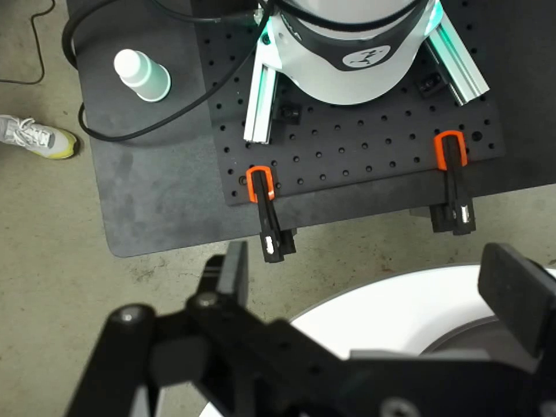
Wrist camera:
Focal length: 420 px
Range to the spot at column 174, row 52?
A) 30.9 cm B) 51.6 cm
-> B)
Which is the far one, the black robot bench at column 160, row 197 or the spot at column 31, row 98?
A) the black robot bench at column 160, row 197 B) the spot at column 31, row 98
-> B)
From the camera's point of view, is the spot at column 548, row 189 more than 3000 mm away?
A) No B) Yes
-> A)
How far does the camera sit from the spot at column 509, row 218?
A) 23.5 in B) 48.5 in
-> B)
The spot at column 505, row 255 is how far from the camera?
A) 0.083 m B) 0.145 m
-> B)
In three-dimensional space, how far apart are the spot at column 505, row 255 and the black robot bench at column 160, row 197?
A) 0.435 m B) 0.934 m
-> A)
